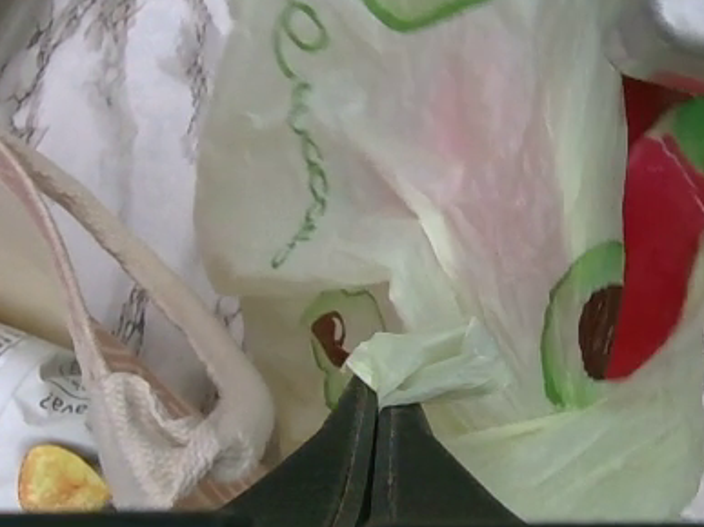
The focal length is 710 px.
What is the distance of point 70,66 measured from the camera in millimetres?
461

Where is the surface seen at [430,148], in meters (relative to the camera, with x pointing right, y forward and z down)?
(0.020, 0.183, -0.029)

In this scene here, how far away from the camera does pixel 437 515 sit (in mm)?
76

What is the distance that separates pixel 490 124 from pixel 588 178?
1.10 inches

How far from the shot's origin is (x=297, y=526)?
7.4 centimetres

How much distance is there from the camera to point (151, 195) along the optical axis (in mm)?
430

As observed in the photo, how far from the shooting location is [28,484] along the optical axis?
0.926ft

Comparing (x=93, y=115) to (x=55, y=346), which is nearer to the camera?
(x=55, y=346)

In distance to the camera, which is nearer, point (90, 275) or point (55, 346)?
point (55, 346)

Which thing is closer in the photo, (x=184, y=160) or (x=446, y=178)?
(x=446, y=178)

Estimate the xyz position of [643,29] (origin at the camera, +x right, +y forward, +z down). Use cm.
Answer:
(4.4, 10.6, -3.5)

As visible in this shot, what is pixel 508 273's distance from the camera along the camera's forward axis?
173 mm

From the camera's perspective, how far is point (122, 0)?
46.5 centimetres

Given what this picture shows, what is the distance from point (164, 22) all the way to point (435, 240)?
34.4cm

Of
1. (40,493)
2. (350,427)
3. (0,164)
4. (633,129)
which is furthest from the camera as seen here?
(40,493)

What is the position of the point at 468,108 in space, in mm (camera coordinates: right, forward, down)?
(30, 182, -39)

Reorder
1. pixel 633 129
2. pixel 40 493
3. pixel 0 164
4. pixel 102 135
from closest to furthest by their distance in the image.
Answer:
1. pixel 633 129
2. pixel 0 164
3. pixel 40 493
4. pixel 102 135

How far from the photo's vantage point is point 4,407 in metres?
0.284

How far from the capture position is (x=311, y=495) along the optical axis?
8.5cm

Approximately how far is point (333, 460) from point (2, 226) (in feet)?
0.782

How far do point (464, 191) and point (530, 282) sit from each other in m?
0.028

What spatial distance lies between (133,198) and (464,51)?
29.2 centimetres

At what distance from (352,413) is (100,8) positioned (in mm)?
424
